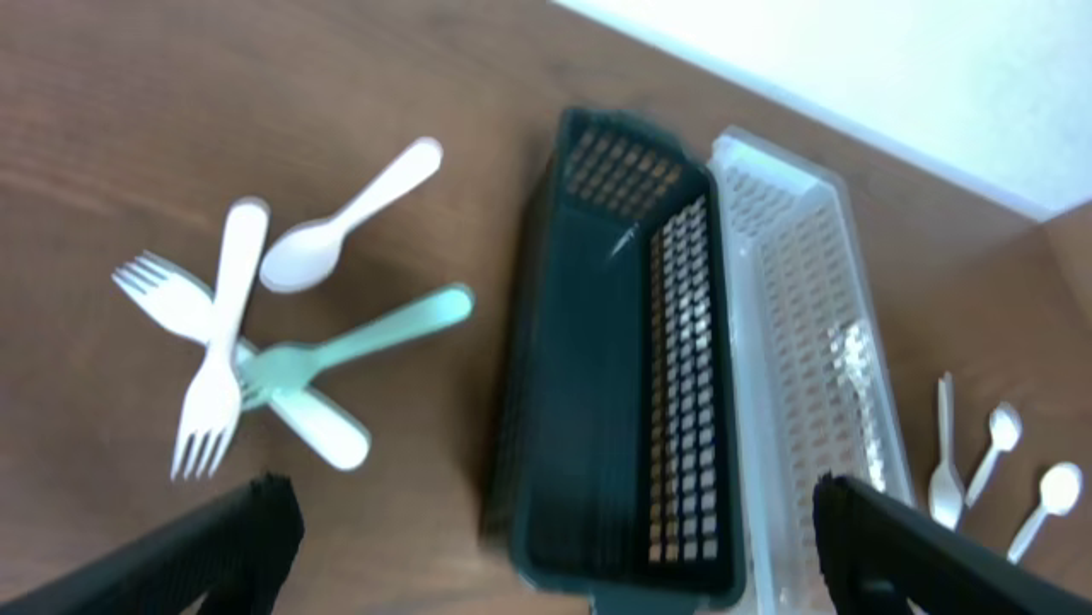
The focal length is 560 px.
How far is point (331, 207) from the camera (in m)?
0.357
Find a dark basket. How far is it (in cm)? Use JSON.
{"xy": [611, 506], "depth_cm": 35.0}
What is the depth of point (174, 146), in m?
0.328
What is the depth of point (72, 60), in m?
0.322
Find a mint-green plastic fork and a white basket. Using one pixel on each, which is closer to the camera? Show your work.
Mint-green plastic fork: pixel (282, 369), depth ≈ 29.2 cm
White basket: pixel (816, 415), depth ≈ 39.7 cm
Depths: 29.2 < 39.7
Closer: mint-green plastic fork
